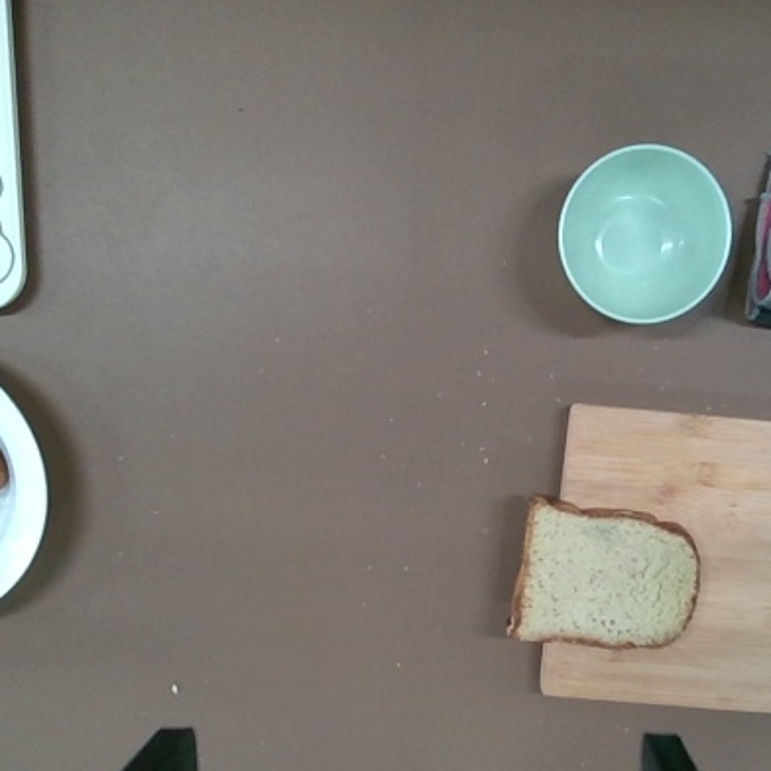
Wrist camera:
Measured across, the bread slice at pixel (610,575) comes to 5.4 inches.
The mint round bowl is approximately 4.7 inches in width.
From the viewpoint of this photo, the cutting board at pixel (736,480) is 23.4 inches away.
